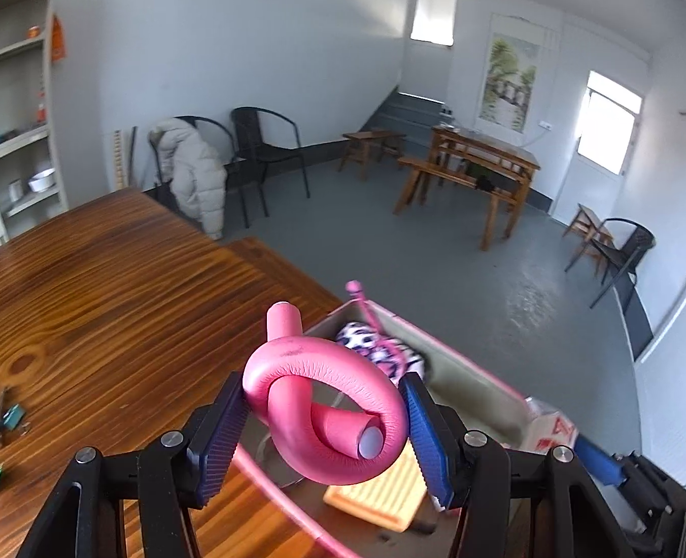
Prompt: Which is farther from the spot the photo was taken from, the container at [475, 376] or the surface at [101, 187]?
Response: the surface at [101, 187]

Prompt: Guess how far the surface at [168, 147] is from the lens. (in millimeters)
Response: 1486 mm

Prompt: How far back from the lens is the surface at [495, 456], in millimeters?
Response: 63 mm

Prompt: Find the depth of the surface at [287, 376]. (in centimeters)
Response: 10 cm

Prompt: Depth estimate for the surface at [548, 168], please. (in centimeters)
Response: 319 cm

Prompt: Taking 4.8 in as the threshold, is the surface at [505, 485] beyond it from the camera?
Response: no

